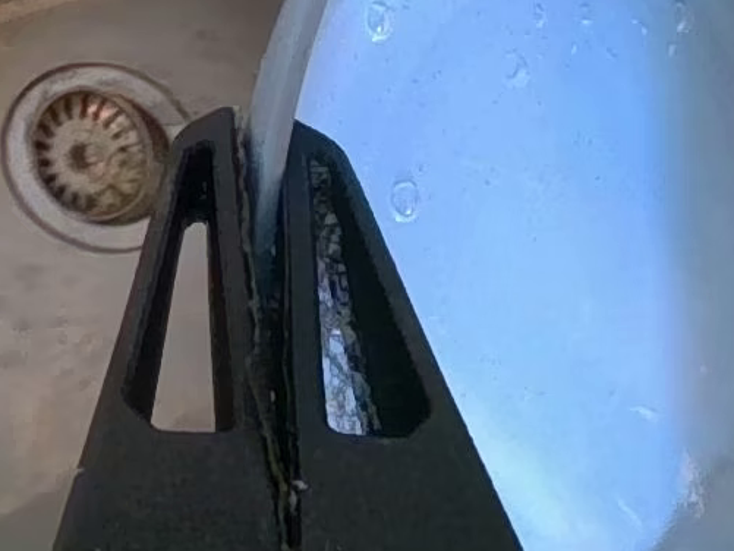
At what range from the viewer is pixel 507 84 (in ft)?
0.637

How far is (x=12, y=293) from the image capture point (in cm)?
47.3

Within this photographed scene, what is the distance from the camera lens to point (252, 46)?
585 mm

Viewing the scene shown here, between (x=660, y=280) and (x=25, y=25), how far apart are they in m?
0.410

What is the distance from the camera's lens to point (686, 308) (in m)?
0.235

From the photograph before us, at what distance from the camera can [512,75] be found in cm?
19.5

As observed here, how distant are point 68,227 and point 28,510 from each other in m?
0.148

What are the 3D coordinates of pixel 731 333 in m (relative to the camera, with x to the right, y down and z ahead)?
(0.080, 0.012, 0.242)

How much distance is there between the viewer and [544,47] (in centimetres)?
19.9

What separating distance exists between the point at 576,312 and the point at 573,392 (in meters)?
0.016

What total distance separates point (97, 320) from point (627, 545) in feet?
1.089

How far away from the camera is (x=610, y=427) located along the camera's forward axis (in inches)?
8.79

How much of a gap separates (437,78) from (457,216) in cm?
2.7

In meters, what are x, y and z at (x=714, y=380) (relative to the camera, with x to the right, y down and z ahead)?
(0.076, 0.023, 0.242)

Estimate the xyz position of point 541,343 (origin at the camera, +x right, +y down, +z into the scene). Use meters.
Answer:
(0.034, 0.013, 0.208)

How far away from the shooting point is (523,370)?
0.670ft

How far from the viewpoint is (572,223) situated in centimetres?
21.1

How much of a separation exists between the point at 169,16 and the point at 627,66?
402mm
